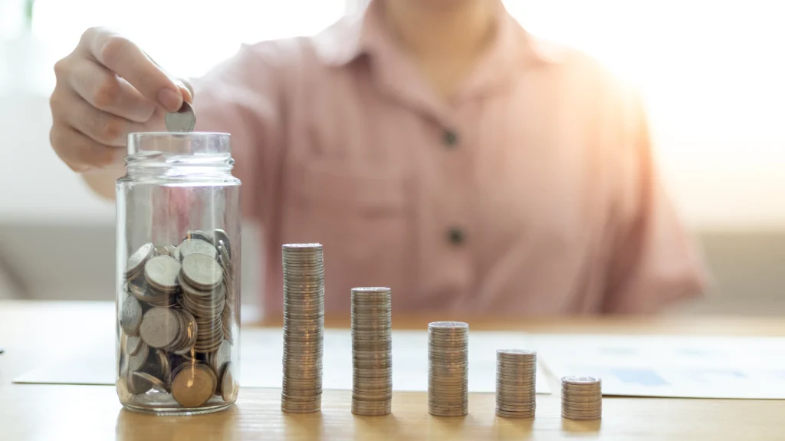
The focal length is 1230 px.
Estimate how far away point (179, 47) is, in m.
1.404
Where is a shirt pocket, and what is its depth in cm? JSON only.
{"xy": [351, 222], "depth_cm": 108.9}
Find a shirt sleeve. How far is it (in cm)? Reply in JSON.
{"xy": [647, 232], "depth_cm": 110.7}
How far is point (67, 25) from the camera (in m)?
1.444
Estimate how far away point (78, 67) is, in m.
0.669
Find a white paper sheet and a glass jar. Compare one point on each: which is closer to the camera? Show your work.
White paper sheet: at (336, 360), depth ≈ 72.3 cm
Glass jar: at (177, 274), depth ≈ 57.9 cm
Depths: 57.9 < 72.3
Closer: glass jar
